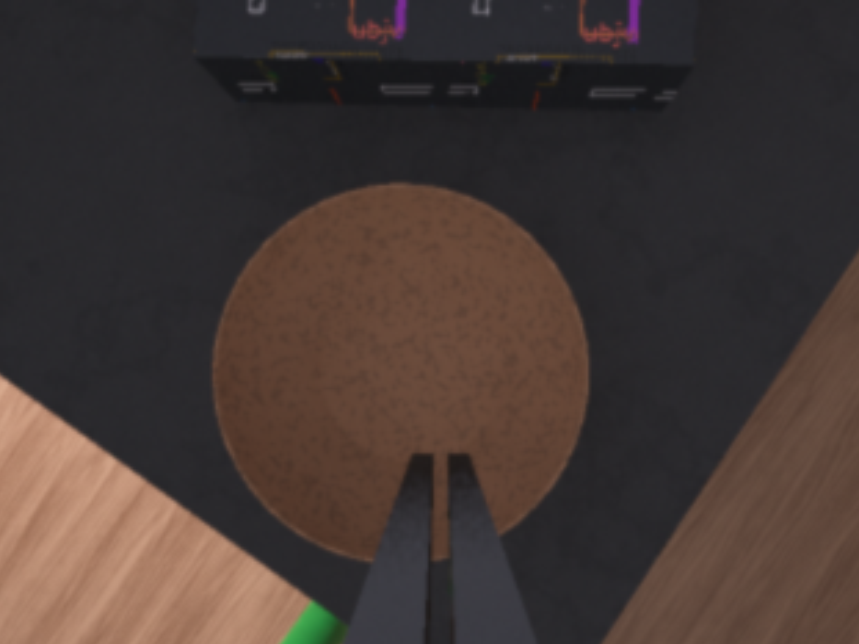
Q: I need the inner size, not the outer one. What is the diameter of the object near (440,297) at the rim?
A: 168 mm
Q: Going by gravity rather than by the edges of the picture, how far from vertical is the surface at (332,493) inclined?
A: 37°
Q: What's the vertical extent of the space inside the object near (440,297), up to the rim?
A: 51 mm
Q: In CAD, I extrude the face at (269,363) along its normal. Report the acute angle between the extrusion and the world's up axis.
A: 51°
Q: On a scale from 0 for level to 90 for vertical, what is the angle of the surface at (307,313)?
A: 44°
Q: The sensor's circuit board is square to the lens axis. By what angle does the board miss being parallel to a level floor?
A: 7°
